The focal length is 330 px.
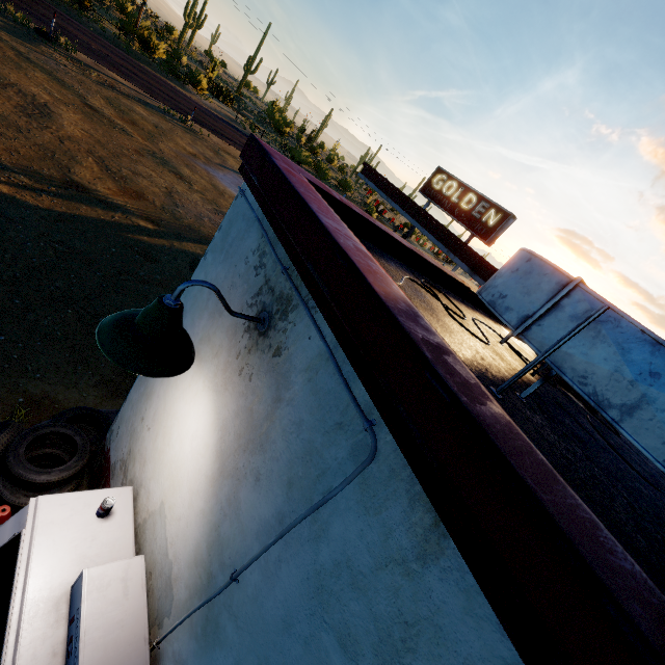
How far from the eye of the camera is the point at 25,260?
602 cm

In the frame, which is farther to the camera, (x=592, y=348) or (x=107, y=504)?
(x=107, y=504)

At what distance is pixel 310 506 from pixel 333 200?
84.7 inches

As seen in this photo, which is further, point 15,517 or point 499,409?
point 15,517

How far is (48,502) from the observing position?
242 centimetres

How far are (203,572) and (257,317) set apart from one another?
4.71 feet

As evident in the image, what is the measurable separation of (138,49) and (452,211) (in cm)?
2892

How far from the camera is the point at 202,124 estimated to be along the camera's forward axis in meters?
21.9

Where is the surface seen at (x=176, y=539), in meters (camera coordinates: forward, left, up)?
(2.13, 1.00, -1.33)

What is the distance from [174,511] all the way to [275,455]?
46.8 inches

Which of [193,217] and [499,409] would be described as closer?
[499,409]

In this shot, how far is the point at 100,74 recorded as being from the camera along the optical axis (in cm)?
1656

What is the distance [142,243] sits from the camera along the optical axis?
28.2 feet

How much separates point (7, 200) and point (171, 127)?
1351cm

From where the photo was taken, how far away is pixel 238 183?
17.7 m

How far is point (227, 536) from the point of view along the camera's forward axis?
5.71ft

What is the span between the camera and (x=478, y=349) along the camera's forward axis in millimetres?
2512

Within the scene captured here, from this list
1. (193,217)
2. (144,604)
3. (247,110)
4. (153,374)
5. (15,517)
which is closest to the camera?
(153,374)

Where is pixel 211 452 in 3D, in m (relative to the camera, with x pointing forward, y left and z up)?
(2.03, 0.74, -0.73)

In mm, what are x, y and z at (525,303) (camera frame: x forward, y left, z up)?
(1878, -1089, 161)

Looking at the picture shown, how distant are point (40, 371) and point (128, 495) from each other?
10.5ft

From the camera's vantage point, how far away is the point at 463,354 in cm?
209

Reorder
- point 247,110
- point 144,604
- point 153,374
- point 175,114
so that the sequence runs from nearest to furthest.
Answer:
point 153,374 → point 144,604 → point 175,114 → point 247,110
